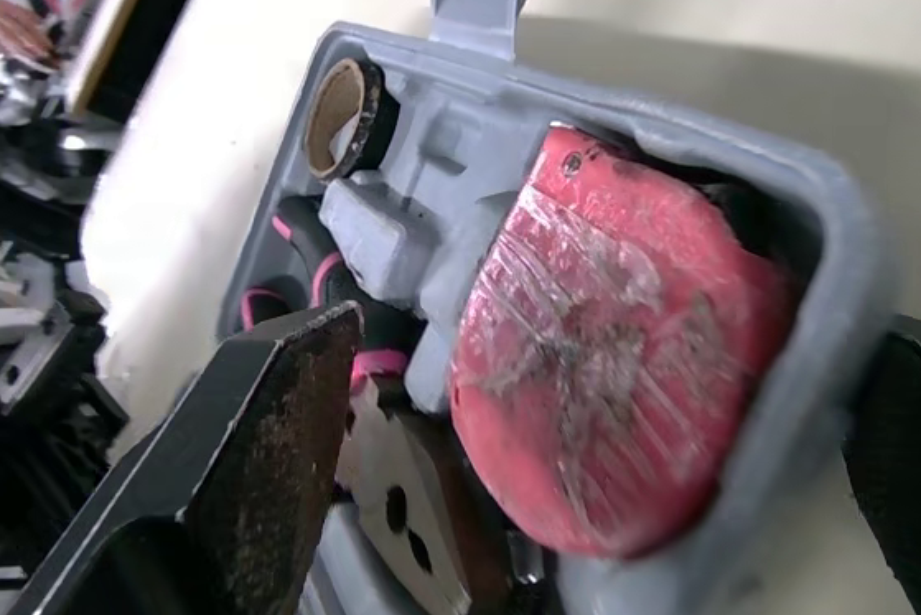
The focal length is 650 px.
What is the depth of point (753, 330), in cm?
7.6
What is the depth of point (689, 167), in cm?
9.9
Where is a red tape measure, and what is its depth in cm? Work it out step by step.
Location: (602, 282)
Edge pixels: (521, 528), (692, 186)
Apparent span = √((692 - 521)² + (528 - 186)²) = 382 px
Actual span ≈ 5.7 cm
Depth = focal length × actual span / apparent span = 650 × 5.7 / 382 = 9.7 cm
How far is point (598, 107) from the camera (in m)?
0.11
